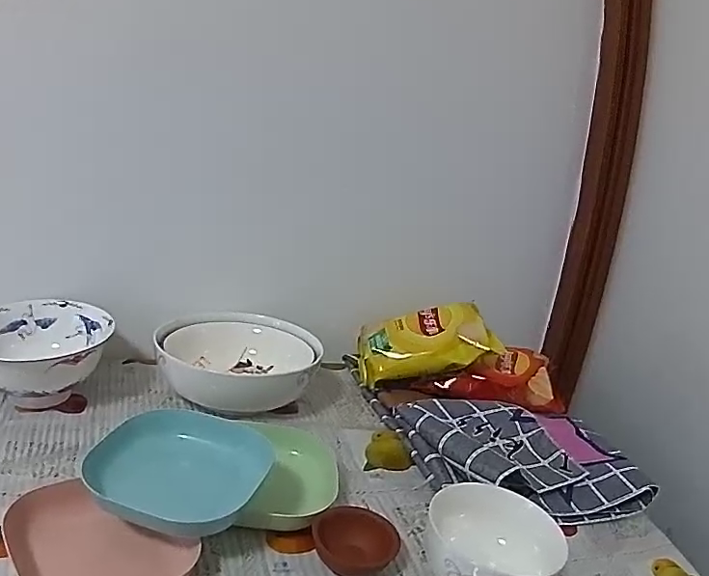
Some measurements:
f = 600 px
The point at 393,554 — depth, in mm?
421 mm

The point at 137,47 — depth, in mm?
630 mm

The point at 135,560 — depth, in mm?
385 mm

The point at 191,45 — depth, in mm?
652 mm

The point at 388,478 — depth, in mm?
571 mm

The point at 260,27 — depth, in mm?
673 mm

